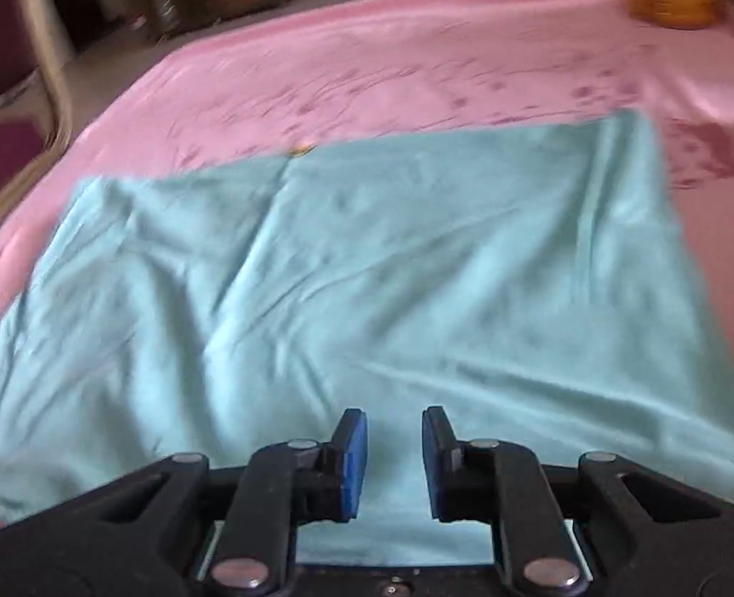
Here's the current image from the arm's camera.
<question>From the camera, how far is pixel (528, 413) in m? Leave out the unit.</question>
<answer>0.169</answer>
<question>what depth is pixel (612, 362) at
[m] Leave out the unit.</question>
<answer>0.170</answer>
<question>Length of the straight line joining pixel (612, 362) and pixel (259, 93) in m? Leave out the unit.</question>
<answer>0.379</answer>
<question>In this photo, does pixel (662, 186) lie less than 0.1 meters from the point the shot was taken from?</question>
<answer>No.</answer>
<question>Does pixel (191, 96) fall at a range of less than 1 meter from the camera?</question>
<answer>Yes.</answer>
